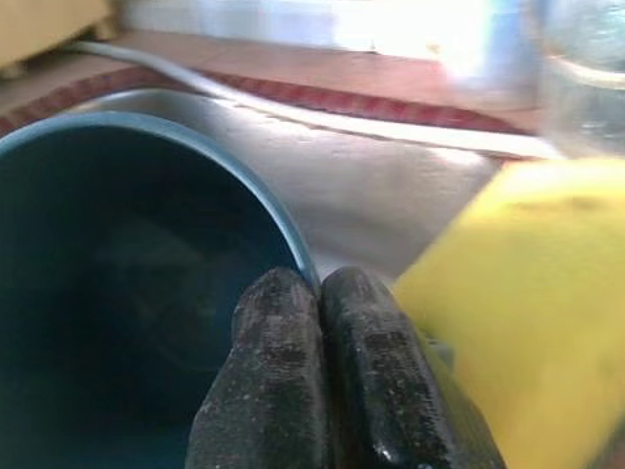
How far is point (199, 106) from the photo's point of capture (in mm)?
421

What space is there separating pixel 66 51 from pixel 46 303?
0.476 metres

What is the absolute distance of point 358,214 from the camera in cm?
35.6

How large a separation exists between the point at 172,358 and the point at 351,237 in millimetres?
225

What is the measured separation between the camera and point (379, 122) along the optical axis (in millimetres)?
309

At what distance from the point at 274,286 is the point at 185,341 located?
0.092m

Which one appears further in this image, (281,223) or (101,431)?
(101,431)

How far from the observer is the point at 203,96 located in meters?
0.413

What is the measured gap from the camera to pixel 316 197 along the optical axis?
37.6 cm

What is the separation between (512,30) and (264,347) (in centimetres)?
24.4

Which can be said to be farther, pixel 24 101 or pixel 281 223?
pixel 24 101

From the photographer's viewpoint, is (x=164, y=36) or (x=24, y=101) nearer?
(x=24, y=101)

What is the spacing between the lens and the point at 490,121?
281 mm

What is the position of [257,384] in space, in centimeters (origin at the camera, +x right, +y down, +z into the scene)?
(-0.6, 1.8, 6.1)

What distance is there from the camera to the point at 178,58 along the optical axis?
0.468m

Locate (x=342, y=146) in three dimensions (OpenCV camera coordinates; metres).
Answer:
(0.018, -0.055, 0.335)

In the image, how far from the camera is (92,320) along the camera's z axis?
0.157m

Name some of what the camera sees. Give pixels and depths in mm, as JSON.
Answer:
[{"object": "cup", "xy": [83, 317], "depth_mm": 154}]
